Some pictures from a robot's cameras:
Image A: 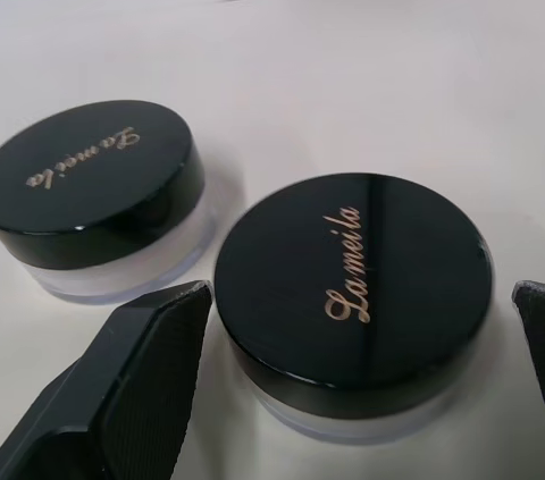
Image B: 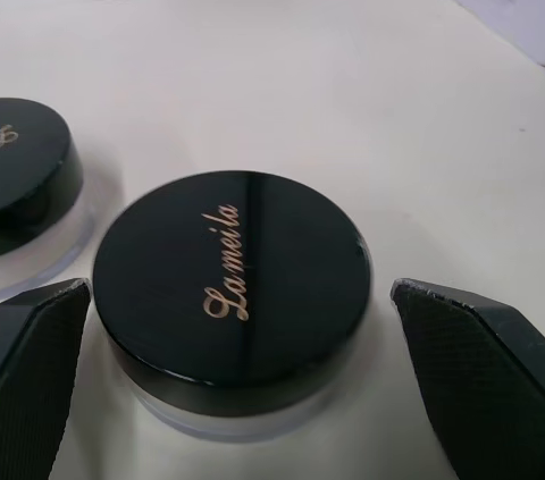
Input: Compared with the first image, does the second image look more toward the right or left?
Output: Right
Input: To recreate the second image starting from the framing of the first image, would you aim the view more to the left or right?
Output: Right
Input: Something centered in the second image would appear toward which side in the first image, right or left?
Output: Right
